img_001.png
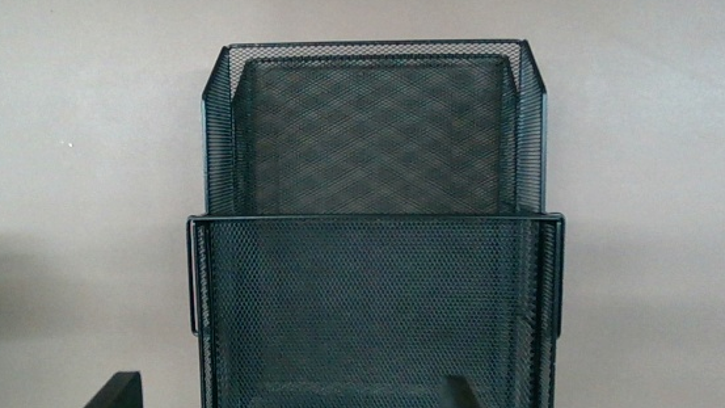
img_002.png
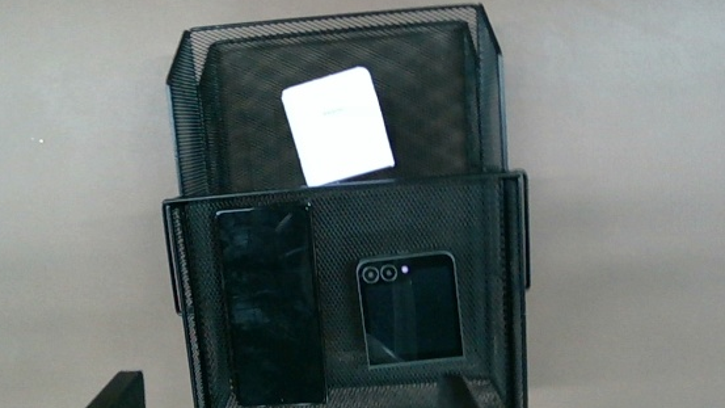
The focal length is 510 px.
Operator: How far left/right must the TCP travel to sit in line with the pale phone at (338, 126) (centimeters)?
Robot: From here, 2.1 cm to the right.
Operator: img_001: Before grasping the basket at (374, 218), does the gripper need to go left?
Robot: No.
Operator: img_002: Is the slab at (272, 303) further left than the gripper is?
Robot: Yes.
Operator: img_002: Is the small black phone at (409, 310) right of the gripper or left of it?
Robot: That's right.
